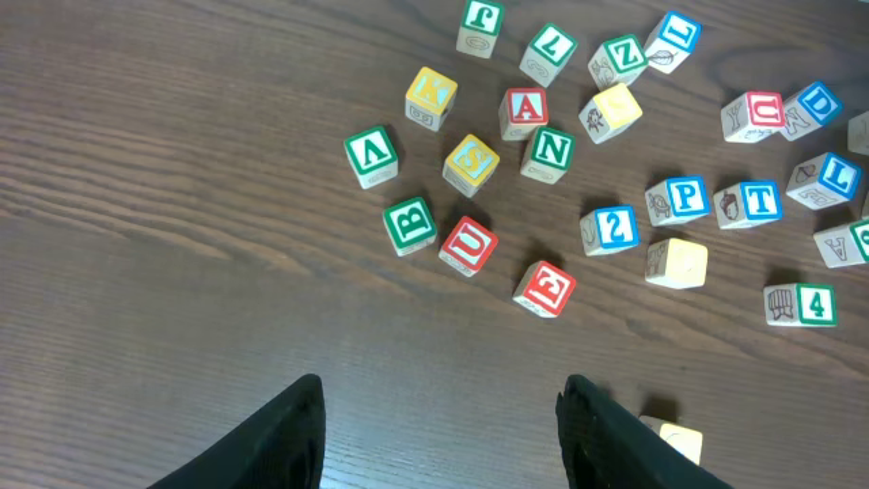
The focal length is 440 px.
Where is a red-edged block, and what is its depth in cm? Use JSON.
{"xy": [471, 242], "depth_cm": 30.7}
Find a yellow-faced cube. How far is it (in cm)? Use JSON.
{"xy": [676, 257], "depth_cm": 31.7}
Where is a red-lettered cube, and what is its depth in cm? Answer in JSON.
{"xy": [523, 113], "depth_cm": 32.9}
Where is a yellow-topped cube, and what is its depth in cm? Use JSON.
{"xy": [429, 97], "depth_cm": 32.5}
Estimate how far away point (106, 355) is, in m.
0.301
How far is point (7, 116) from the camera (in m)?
0.327
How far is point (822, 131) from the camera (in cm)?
38.3
